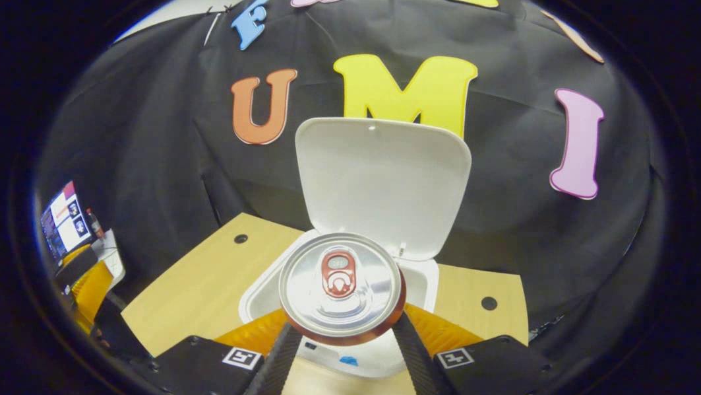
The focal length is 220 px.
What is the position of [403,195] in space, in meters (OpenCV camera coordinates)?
(0.056, -0.003, 0.217)

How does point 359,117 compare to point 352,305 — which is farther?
point 359,117

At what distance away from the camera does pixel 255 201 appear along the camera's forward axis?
2.555ft

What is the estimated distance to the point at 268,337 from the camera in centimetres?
8.0

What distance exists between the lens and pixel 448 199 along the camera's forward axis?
0.195 meters

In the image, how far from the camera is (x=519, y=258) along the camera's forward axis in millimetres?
448

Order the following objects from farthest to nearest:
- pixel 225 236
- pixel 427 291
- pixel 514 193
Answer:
pixel 225 236 → pixel 514 193 → pixel 427 291

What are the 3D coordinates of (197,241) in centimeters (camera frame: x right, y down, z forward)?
(-82.5, 24.8, 89.0)

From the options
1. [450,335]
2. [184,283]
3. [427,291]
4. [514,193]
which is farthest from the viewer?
[184,283]

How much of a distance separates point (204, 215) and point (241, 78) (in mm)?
784

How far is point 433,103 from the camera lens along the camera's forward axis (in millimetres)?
406

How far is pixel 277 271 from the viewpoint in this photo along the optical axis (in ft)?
0.773

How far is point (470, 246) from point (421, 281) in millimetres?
358

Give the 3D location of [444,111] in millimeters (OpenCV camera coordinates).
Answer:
(209, -221, 403)

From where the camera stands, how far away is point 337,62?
0.451m

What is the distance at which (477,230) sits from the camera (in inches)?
18.47

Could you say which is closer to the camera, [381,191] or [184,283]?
[381,191]

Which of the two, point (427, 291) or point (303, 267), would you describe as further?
point (427, 291)

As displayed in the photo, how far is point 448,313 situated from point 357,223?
1.317ft

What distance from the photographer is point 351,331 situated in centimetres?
8.3

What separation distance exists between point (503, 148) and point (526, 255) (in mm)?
366

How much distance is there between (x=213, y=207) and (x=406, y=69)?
1.109m

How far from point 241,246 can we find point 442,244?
2.123 ft
